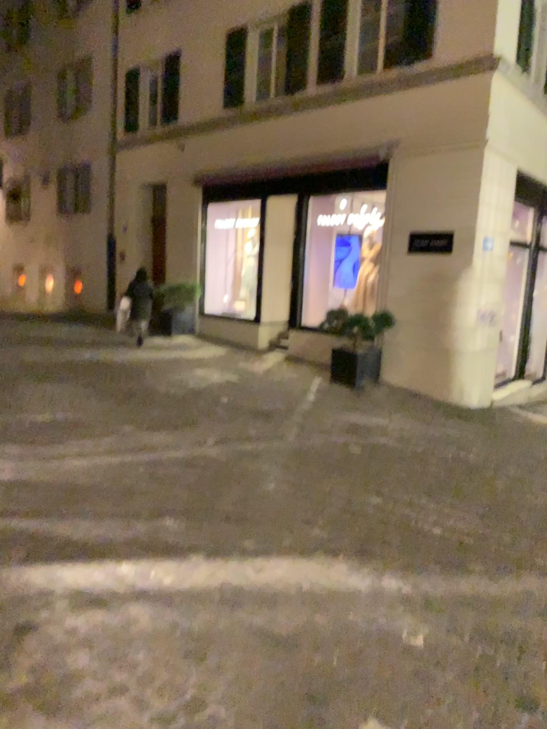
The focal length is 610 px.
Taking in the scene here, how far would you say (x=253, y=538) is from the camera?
344cm

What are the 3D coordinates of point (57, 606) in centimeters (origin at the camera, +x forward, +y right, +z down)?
(247, -88, 102)

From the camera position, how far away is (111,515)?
3521mm

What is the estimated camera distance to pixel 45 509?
3.51 meters

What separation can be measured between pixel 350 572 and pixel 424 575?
0.41 meters

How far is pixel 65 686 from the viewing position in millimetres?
1969

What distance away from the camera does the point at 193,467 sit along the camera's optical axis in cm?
465

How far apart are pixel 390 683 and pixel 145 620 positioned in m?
0.97

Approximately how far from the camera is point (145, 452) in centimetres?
486

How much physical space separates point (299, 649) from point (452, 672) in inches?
23.3

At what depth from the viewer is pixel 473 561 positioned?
350 centimetres

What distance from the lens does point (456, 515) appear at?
4355 millimetres

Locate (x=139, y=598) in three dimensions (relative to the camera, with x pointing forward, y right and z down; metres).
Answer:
(2.61, -0.57, 1.04)

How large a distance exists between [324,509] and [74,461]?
187 centimetres

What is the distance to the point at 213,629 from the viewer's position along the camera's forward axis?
2.41 m

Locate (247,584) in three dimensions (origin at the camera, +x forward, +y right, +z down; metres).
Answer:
(2.85, -0.12, 1.07)
